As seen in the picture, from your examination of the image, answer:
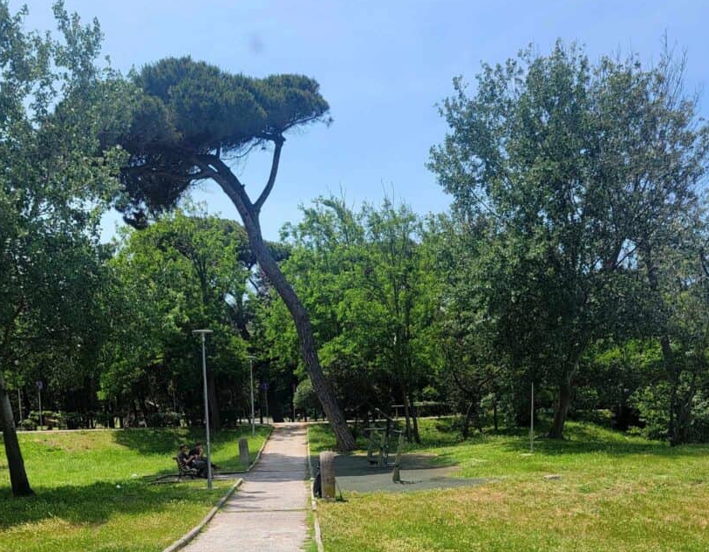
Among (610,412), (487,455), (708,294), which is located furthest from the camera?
(610,412)

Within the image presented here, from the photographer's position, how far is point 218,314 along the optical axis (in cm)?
3724

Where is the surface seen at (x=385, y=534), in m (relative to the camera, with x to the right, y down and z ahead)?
(0.45, 3.81, 9.80)

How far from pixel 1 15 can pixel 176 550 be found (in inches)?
509

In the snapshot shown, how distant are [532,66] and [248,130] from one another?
10.0 metres

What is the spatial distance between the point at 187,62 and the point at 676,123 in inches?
647

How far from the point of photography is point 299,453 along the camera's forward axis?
2764 cm

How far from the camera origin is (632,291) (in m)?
22.1

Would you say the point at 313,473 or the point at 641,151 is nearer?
the point at 313,473

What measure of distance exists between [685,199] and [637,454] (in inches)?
350

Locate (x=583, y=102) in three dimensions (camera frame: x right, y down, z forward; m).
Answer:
(7.53, -5.70, 22.66)

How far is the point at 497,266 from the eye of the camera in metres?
21.9

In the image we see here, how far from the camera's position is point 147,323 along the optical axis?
17892mm

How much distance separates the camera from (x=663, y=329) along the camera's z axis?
22.4 metres

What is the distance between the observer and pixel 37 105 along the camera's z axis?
16384 mm

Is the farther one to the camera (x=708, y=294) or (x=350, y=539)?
(x=708, y=294)

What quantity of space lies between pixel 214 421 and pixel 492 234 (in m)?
21.4

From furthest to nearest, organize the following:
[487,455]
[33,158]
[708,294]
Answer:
[708,294]
[487,455]
[33,158]

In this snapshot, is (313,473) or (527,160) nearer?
(313,473)

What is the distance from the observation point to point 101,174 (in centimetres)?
1633

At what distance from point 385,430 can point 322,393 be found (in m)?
4.78

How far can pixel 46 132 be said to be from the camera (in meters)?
16.1

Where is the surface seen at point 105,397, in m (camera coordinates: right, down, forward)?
(-13.92, 6.79, 36.76)
